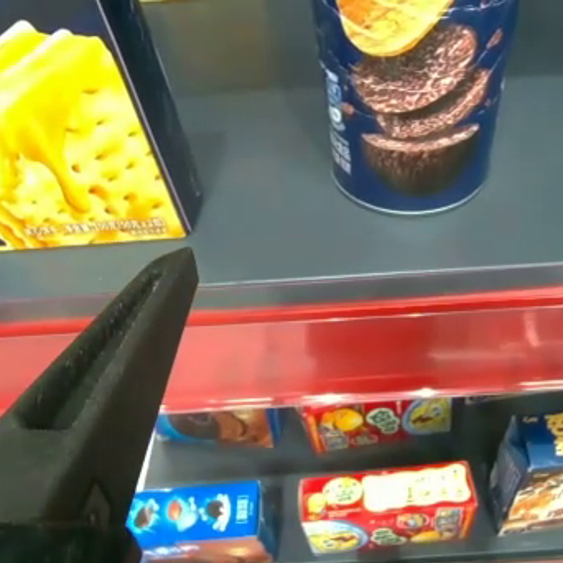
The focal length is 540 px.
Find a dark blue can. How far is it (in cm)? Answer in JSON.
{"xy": [410, 99], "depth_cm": 17.0}
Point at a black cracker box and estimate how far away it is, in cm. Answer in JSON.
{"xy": [0, 134], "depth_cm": 17.0}
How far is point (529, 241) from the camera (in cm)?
20.2
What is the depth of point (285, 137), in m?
0.244
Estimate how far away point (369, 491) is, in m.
0.454
